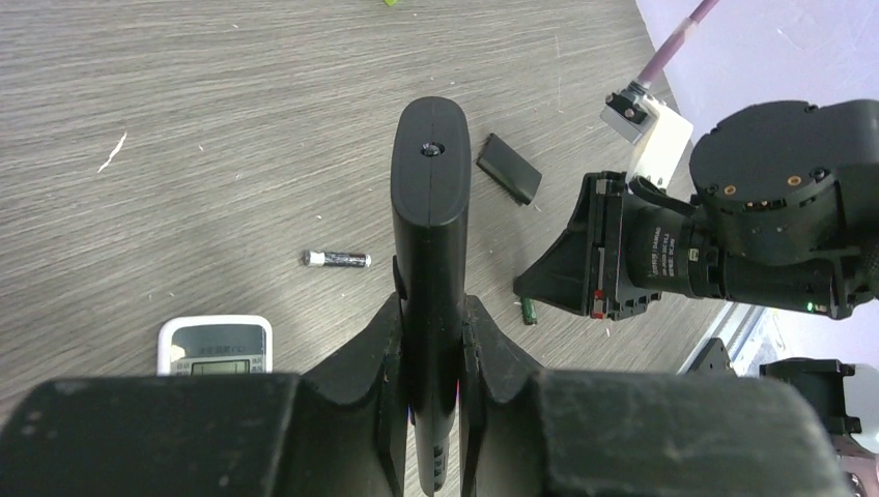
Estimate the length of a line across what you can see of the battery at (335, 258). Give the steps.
Physical size: about 4.4 cm
Edges: (303, 258), (370, 259)
Size in pixels = sqrt((370 - 303)^2 + (259 - 258)^2) = 67 px
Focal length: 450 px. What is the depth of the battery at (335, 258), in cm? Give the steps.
Distance from the camera = focal length * physical size / size in pixels = 450 * 4.4 / 67 = 29.6 cm
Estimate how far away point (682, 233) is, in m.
0.268
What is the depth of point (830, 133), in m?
0.181
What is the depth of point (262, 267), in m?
0.265
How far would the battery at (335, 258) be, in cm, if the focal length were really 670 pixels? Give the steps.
Distance from the camera = focal length * physical size / size in pixels = 670 * 4.4 / 67 = 44.0 cm
